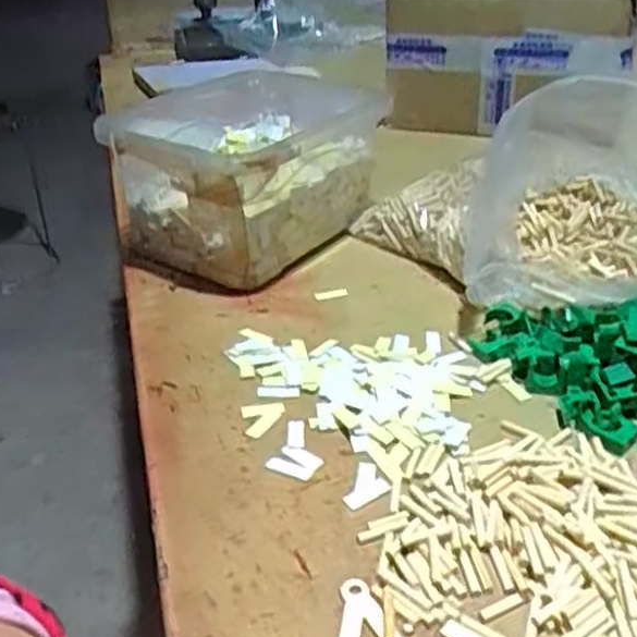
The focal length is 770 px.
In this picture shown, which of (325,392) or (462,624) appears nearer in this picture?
(462,624)

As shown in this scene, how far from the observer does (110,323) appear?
177.0 cm

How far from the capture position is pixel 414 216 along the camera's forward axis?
0.672m

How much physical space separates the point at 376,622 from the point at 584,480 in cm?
14.4

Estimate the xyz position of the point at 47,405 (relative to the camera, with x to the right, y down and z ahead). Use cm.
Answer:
(-56.6, 18.2, 161.9)

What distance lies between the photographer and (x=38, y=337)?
5.720 ft

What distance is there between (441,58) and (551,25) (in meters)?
0.133

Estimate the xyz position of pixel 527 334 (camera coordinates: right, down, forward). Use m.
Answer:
(0.148, 0.012, 0.545)

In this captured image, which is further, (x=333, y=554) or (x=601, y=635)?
(x=333, y=554)

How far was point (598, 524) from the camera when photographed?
1.310 ft

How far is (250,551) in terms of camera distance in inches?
15.87

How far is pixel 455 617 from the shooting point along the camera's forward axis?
1.196 ft

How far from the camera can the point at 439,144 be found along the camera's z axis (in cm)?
98.2

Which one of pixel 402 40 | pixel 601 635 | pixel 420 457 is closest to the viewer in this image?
pixel 601 635

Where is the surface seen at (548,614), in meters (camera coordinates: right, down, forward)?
(0.107, 0.138, 0.361)

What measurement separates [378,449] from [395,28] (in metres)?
0.651

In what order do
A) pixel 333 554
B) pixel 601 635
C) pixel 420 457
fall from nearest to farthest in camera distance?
pixel 601 635 → pixel 333 554 → pixel 420 457

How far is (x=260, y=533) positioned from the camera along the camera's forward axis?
0.413 meters

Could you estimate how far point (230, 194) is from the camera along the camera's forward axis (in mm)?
581

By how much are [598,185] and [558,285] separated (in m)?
0.188

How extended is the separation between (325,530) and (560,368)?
7.95 inches

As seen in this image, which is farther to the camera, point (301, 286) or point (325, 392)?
point (301, 286)

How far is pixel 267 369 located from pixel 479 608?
22.6 centimetres
